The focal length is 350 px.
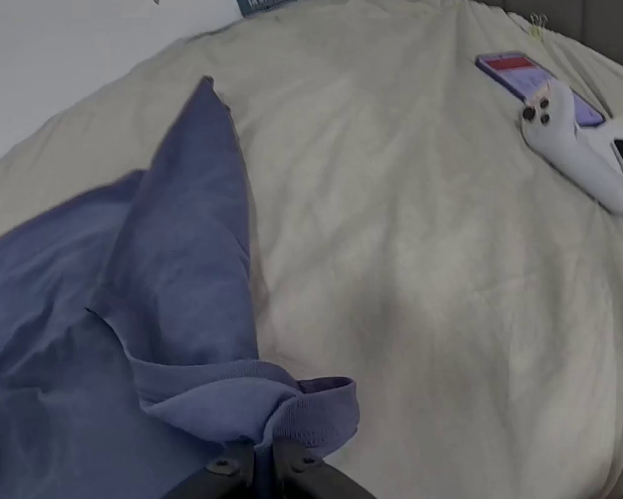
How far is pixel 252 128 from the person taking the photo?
0.34 metres

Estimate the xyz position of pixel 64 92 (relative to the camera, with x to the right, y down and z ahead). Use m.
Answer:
(-0.769, -0.540, 0.858)

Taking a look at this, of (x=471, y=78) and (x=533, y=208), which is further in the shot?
(x=471, y=78)

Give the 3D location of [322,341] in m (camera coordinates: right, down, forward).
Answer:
(0.007, 0.050, 0.184)

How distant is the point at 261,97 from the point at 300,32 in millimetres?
256

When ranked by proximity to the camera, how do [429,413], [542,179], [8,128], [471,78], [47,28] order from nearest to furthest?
[429,413] < [542,179] < [471,78] < [47,28] < [8,128]

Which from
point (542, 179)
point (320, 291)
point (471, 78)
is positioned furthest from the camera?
point (471, 78)

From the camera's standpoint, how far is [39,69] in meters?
0.78

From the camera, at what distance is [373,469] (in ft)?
0.45

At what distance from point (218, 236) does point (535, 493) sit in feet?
0.80

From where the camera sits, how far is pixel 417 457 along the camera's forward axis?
5.36 inches

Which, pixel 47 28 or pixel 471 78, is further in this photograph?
pixel 47 28

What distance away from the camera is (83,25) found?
2.476 ft

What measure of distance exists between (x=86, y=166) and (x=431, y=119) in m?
0.44

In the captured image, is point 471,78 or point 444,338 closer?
point 444,338

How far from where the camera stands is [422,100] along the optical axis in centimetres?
31.0

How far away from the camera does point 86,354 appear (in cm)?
20.6

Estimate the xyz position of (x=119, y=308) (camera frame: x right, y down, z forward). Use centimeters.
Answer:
(-13.5, 3.9, 21.5)

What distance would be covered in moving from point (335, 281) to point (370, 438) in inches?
3.66

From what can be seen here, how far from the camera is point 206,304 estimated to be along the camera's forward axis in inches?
8.06

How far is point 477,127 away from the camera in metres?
0.27

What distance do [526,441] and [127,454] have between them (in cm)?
21.5

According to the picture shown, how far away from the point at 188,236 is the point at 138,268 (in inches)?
1.77
